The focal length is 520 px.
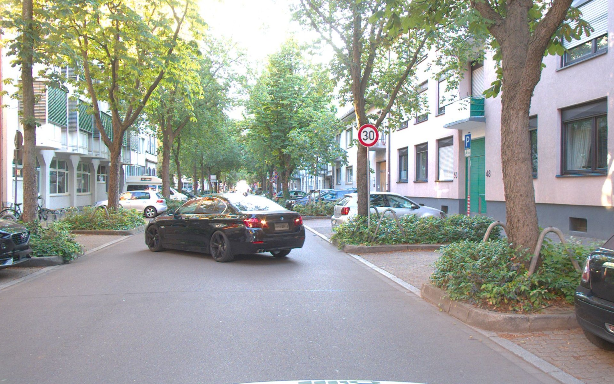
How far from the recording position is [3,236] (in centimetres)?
897

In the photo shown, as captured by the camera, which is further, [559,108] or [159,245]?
[559,108]

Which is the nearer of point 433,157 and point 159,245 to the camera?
point 159,245

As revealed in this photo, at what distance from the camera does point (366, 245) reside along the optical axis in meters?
13.2

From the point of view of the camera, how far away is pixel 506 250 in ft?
21.3

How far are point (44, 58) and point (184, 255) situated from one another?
18.7 ft

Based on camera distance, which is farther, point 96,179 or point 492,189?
point 96,179

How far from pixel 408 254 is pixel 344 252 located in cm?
172

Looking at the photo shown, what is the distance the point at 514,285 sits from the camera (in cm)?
617

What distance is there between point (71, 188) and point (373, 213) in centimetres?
2403

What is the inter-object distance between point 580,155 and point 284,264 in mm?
9816

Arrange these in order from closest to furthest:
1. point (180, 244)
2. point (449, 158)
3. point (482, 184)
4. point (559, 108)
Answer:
point (180, 244) → point (559, 108) → point (482, 184) → point (449, 158)

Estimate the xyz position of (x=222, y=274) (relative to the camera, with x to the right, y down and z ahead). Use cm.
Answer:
(-162, 148, 939)

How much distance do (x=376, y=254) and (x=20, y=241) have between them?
770 cm

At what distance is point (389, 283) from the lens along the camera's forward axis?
29.4ft

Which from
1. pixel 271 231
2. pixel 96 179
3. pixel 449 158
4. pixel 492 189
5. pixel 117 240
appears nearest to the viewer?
pixel 271 231

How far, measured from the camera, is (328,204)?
27922mm

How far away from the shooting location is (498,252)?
6862mm

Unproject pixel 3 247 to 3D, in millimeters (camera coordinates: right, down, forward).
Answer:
(-5335, 963, 8924)

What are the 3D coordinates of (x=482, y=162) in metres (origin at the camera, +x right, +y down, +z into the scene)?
(6.91, -1.01, 20.96)

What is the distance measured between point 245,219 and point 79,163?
1081 inches

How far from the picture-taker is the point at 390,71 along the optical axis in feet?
55.0

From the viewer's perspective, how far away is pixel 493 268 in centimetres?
657
